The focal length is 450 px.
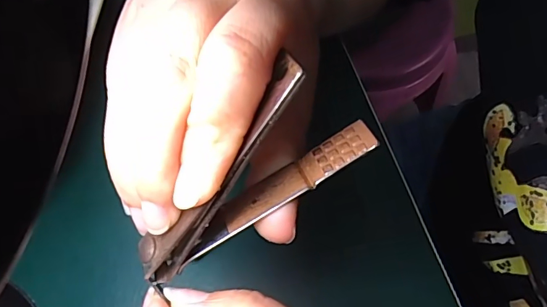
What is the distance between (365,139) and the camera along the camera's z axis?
136 millimetres

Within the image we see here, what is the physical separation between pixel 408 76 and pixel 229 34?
60.4 cm

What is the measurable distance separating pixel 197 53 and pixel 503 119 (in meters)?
0.166

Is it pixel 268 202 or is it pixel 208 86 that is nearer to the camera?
pixel 208 86

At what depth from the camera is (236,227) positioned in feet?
0.453

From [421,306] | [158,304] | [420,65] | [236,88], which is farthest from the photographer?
[420,65]

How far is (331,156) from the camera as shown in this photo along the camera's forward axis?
137 mm

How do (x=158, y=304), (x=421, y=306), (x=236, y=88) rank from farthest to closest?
(x=421, y=306) → (x=158, y=304) → (x=236, y=88)

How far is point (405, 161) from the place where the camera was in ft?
1.438

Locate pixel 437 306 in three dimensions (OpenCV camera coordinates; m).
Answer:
(0.087, 0.081, 0.239)

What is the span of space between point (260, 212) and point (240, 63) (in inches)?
1.93

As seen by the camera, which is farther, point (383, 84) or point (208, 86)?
point (383, 84)

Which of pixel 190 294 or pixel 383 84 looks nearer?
pixel 190 294

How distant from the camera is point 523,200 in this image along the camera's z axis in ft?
0.679

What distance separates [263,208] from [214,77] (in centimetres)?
4.5

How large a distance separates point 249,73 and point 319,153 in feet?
0.133

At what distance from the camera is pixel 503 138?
216 millimetres

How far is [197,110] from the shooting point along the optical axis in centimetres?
11.5

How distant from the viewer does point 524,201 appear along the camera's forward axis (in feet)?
0.677

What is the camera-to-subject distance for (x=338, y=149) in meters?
0.137

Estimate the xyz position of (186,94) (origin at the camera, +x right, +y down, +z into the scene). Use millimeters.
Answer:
(-22, -15, 115)

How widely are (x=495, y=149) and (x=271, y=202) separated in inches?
5.42

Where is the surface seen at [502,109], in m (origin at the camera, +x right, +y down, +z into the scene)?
(0.110, -0.021, 0.219)
